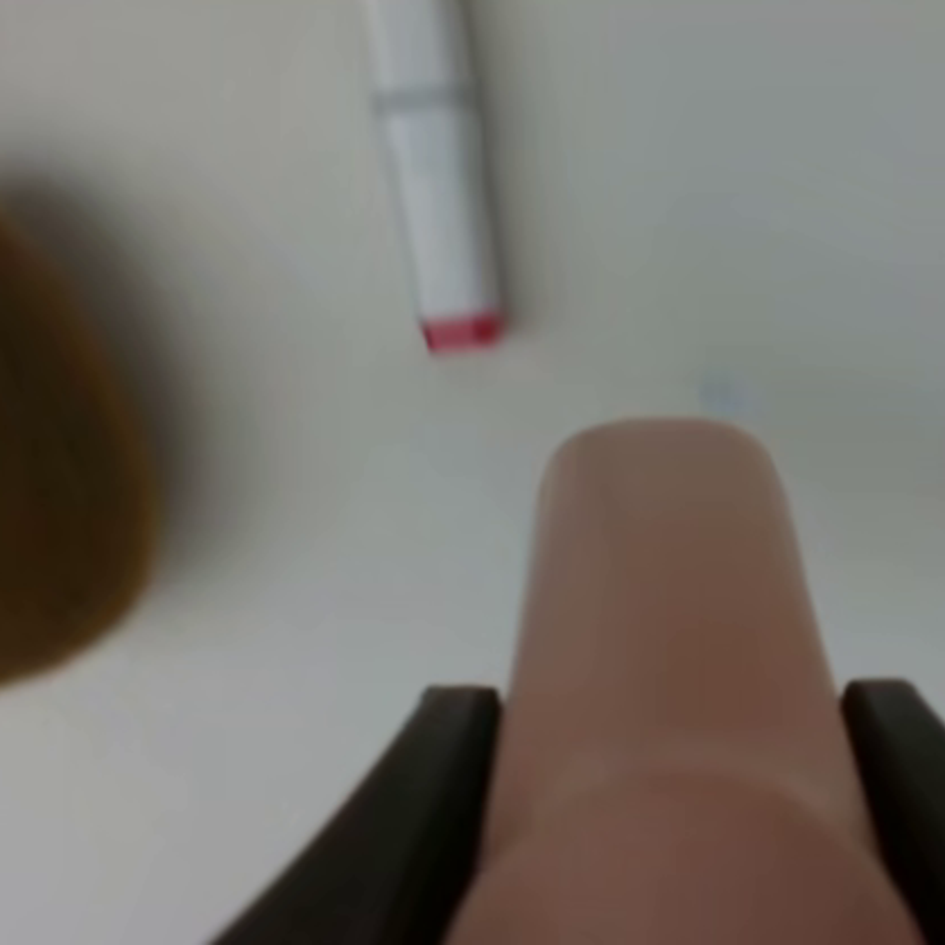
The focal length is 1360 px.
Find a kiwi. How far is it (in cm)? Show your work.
Position in the image: (30, 514)
Edge pixels: (30, 249), (30, 672)
Span in pixels = 672 − 249 = 423 px
Actual span ≈ 6.3 cm
Depth = focal length × actual span / span in pixels = 1360 × 6.3 / 423 = 20.3 cm
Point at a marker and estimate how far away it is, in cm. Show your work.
Position in the image: (428, 109)
Edge pixels: (373, 110), (476, 94)
Span in pixels = √((476 − 373)² + (110 − 94)²) = 104 px
Actual span ≈ 1.6 cm
Depth = focal length × actual span / span in pixels = 1360 × 1.6 / 104 = 20.9 cm
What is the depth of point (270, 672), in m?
0.236
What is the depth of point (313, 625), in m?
0.234
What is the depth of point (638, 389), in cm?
22.8
